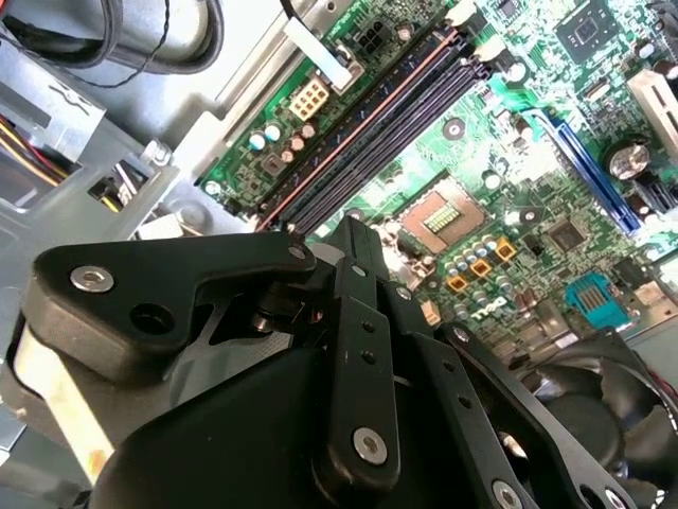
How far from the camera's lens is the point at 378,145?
0.224 meters

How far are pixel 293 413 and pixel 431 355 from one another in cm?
3.8

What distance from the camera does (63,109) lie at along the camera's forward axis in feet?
0.580

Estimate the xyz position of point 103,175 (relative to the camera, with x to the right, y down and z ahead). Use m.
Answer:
(-0.113, -0.038, 0.201)

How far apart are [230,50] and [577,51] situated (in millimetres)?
173

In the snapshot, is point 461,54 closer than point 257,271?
No

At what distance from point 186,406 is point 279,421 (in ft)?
0.048

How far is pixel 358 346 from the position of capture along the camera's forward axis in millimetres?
84

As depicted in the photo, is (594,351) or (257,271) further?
(594,351)

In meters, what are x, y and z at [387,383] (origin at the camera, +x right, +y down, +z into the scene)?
(0.009, 0.024, 0.078)

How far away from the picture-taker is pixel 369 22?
194 mm

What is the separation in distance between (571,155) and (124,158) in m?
0.239

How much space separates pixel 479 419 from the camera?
80 millimetres

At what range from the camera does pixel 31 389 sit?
0.235ft

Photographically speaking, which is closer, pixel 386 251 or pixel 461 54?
pixel 461 54

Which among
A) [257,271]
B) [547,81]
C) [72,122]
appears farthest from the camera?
[547,81]

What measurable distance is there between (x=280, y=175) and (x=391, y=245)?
0.264ft

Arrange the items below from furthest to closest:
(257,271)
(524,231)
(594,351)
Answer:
(524,231) > (594,351) > (257,271)

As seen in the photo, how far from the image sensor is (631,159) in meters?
0.227

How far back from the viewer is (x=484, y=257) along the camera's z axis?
26.9 centimetres

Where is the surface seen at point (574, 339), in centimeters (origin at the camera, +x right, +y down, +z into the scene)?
(14.9, 5.4, 26.2)

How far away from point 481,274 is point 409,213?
0.066m

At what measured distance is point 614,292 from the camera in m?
0.266
